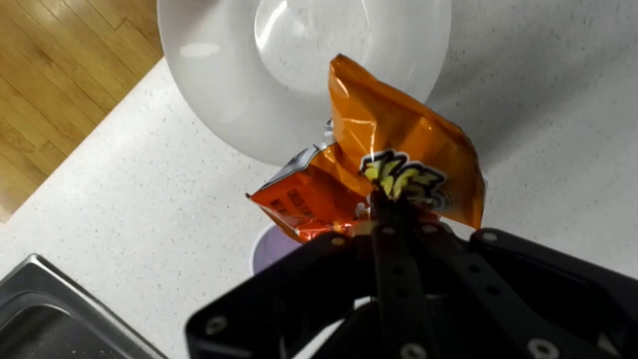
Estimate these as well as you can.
point (566, 84) camera depth (m) = 0.336
point (427, 139) distance from lens (m) = 0.141
orange packet position in the image = (369, 142)
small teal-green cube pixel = no small teal-green cube visible
